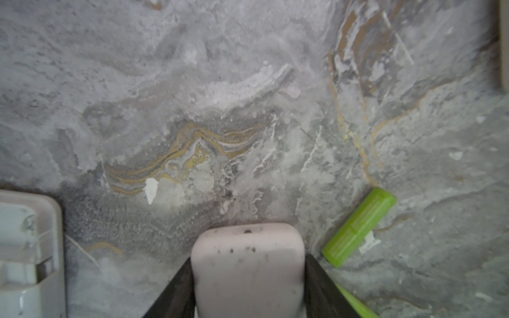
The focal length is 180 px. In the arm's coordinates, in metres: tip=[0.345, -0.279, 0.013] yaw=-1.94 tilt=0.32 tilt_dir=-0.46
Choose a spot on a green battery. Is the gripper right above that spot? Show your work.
Green battery: pixel (379, 201)
Going straight down, the gripper lands at: (247, 267)
Gap right in the picture ≈ 0.063 m
Gap up in the picture ≈ 0.034 m
Picture right, in the arm's axes = (cos(yaw), sin(yaw)) = (cos(-1.94), sin(-1.94)) = (-0.361, -0.933)
Picture up, in the arm's axes = (-sin(yaw), cos(yaw)) = (0.933, -0.361)
Move = gap right × picture right + gap up × picture up = 0.063 × (-0.361, -0.933) + 0.034 × (0.933, -0.361) = (0.009, -0.071) m
Goal = tip + move = (0.345, -0.279) + (0.009, -0.071) = (0.354, -0.350) m
Distance to move = √(0.009² + (-0.071)²) = 0.072 m
Lined up (within 0.02 m)? 0.072 ≥ 0.02, so no
